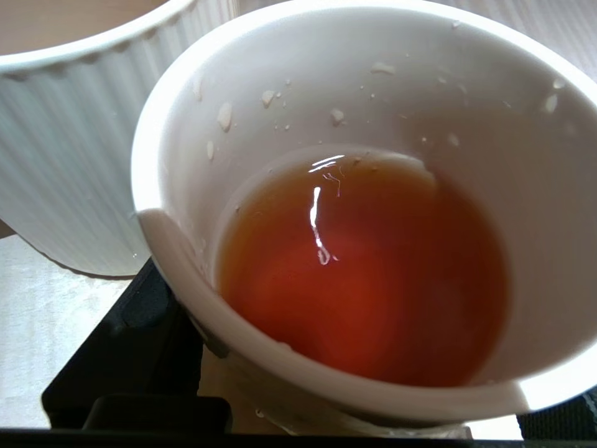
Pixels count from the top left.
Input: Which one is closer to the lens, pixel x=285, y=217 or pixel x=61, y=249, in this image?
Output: Pixel x=285, y=217
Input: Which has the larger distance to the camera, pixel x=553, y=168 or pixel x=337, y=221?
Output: Pixel x=337, y=221
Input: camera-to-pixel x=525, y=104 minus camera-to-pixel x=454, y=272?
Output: -1.0 inches
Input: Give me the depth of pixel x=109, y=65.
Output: 3.5 inches
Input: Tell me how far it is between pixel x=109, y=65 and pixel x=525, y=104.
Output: 3.8 inches
